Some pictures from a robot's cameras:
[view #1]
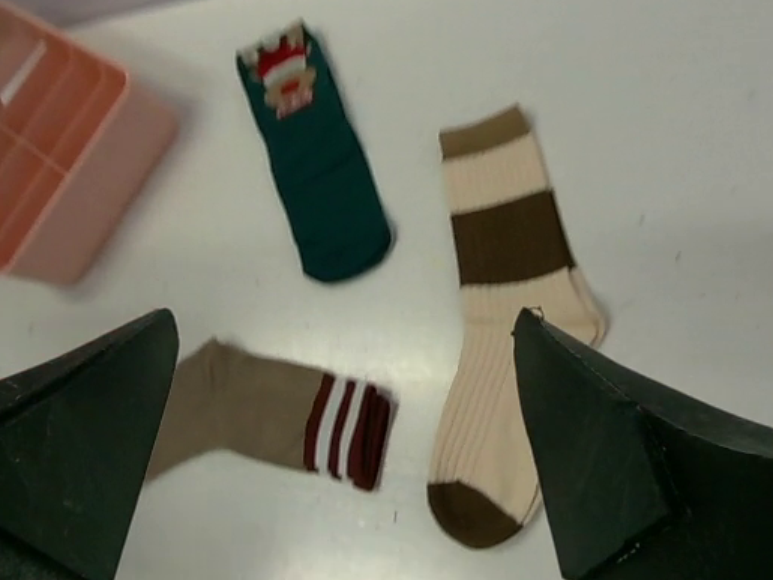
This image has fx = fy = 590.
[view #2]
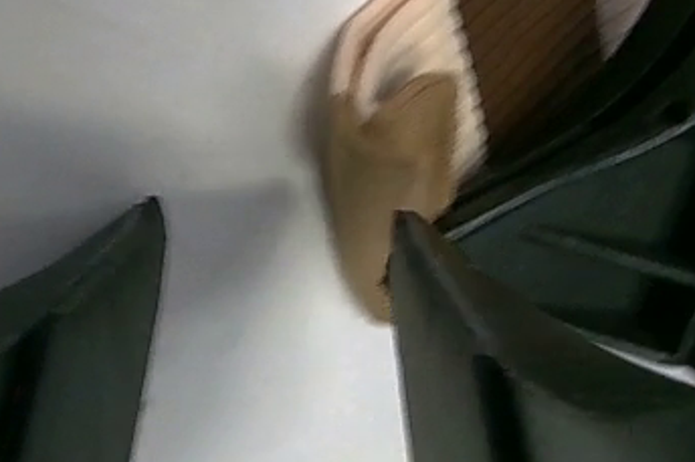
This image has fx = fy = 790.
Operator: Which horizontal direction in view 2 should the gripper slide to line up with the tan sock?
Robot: Right.
